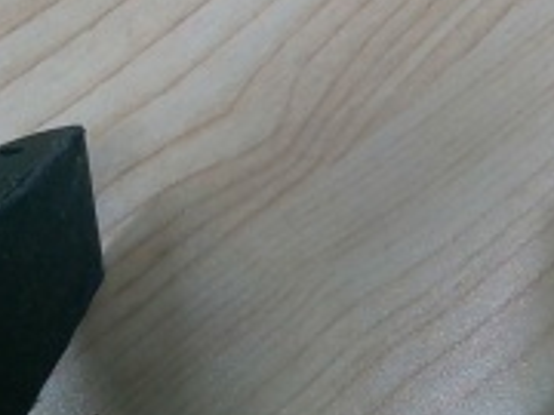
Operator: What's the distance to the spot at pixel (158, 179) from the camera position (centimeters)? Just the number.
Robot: 10.8
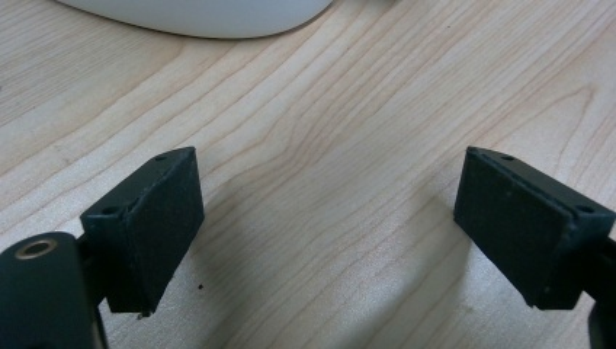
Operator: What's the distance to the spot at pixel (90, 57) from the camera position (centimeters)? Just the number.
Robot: 12.5
